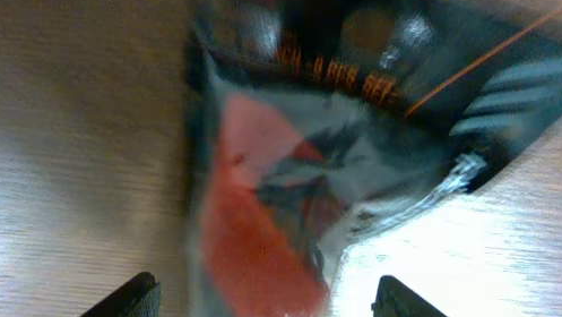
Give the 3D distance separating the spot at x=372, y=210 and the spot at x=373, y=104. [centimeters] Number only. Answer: 2.8
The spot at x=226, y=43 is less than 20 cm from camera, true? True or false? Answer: true
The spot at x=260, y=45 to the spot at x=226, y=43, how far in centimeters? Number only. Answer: 0.8
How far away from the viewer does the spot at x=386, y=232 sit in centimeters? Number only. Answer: 10.5
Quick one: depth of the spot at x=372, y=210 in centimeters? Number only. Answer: 9.9
